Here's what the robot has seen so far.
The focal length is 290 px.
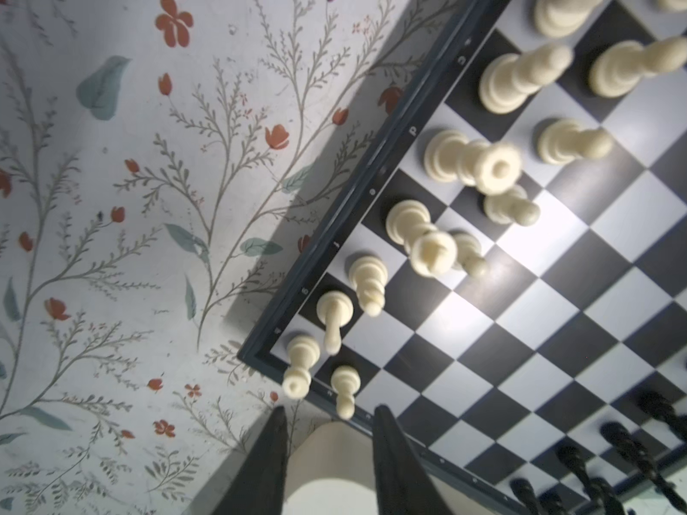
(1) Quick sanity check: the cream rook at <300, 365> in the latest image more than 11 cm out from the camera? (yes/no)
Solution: yes
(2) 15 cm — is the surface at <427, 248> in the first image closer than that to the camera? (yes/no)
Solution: yes
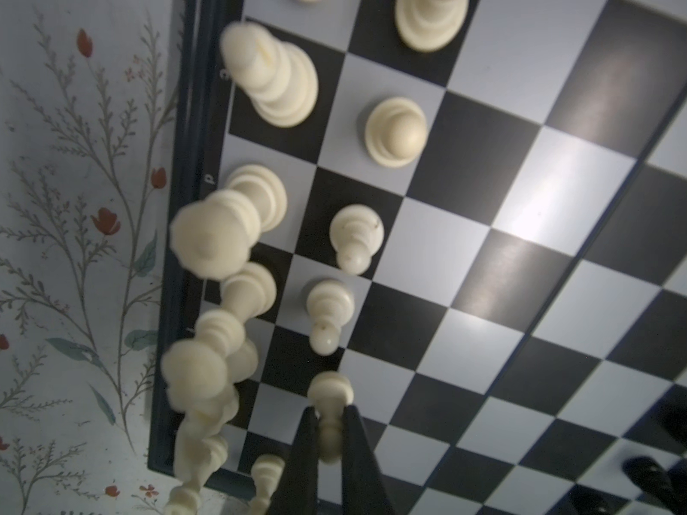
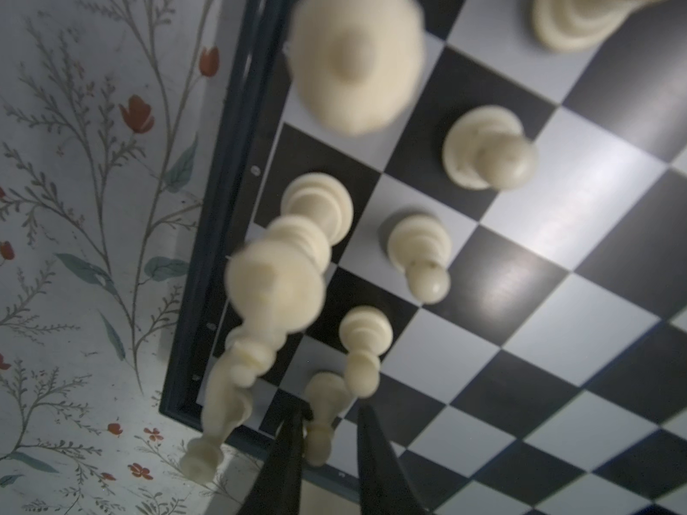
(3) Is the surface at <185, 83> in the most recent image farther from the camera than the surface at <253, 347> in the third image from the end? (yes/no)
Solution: no
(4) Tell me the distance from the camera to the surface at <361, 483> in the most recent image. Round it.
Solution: ~8 cm
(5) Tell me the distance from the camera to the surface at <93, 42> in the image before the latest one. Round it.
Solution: ~9 cm
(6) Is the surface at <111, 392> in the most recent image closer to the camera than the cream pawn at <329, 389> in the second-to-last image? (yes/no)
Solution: no
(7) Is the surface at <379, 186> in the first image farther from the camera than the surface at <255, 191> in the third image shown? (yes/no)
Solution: yes
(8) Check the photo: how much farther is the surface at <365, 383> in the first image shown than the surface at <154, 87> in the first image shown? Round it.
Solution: ~3 cm
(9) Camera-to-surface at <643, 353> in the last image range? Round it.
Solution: ~9 cm
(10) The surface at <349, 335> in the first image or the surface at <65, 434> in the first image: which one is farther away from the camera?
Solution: the surface at <65, 434> in the first image
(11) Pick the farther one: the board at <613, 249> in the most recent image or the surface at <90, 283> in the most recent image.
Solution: the surface at <90, 283> in the most recent image
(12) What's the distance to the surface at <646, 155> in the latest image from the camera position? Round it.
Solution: ~7 cm
